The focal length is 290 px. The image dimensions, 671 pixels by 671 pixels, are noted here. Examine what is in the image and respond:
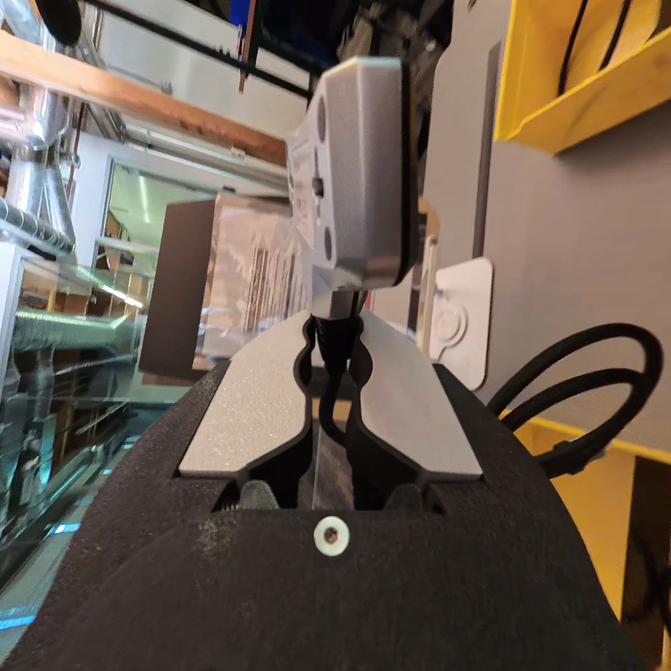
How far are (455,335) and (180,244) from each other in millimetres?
495

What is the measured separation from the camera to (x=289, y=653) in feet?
0.13

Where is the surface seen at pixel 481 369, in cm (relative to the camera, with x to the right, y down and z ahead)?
(23.8, 5.2, 47.6)

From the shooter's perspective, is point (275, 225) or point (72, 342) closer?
point (275, 225)

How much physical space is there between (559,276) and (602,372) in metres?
0.28

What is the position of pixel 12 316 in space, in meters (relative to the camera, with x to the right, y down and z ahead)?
(-2.267, -0.142, 2.044)

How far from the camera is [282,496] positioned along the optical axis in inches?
11.31

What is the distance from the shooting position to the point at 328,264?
0.07m

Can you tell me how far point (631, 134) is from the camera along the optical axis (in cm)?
33.3

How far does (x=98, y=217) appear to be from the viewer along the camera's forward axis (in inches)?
126.16

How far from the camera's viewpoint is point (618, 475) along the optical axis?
29.4 centimetres

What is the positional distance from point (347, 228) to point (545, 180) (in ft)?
1.68

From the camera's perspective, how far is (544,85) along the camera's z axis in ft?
1.32

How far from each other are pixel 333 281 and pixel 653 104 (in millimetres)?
483

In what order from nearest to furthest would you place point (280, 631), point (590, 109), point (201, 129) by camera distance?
point (280, 631), point (590, 109), point (201, 129)

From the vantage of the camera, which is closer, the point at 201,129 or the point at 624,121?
the point at 624,121

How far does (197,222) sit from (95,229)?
3.78 metres

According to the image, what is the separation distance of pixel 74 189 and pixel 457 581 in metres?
4.49

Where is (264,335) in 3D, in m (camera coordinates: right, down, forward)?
(-0.026, -0.001, 0.106)

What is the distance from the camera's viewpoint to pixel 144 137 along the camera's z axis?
3.81 meters

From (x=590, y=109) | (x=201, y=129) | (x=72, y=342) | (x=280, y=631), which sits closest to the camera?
(x=280, y=631)

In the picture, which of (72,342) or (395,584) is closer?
(395,584)

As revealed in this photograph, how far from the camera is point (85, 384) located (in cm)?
487.7
